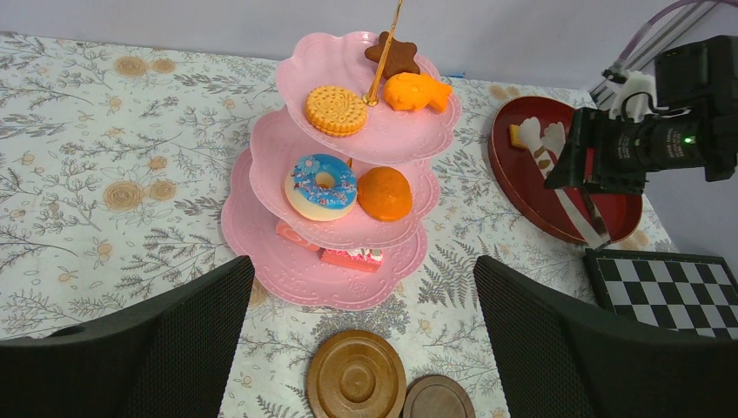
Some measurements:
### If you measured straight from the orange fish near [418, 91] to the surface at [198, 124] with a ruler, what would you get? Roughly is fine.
Straight line: 325 millimeters.

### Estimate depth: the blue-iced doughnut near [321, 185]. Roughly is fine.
Depth: 358 millimeters.

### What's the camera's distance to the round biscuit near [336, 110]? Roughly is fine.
Looks like 285 millimeters.

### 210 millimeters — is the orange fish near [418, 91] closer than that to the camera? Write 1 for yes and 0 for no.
0

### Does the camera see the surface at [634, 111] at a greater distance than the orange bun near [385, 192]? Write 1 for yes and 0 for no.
1

